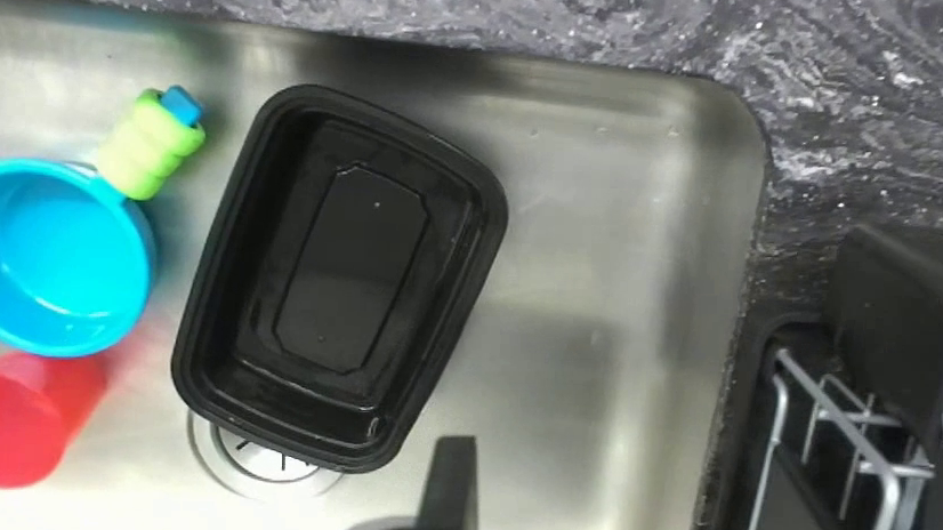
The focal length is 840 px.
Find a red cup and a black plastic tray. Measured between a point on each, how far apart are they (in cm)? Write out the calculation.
Red cup: pixel (9, 409), depth: about 49.5 cm
Black plastic tray: pixel (364, 211), depth: about 53.6 cm
Offset in the image plane: about 23.6 cm
Depth offset = 53.6 - 49.5 = 4.1 cm
Total distance = sqrt(offset in the image plane^2 + depth offset^2) = sqrt(23.6^2 + 4.1^2) = 24.0 cm
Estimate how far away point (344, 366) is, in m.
0.578
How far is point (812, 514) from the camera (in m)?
0.313
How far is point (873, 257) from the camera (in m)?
0.325
